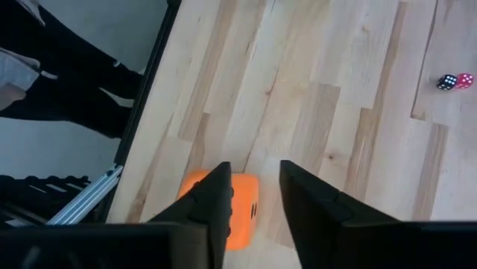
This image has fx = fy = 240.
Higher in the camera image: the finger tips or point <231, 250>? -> In the camera image, the finger tips appear higher than point <231, 250>.
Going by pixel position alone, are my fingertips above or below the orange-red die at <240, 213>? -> The fingertips appear above the orange-red die at <240, 213> in the image.
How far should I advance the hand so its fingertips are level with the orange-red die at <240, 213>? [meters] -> About 0.107 m along the axis.
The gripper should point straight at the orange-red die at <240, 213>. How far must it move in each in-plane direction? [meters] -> Slide 0.007 m left and 0.108 m down.
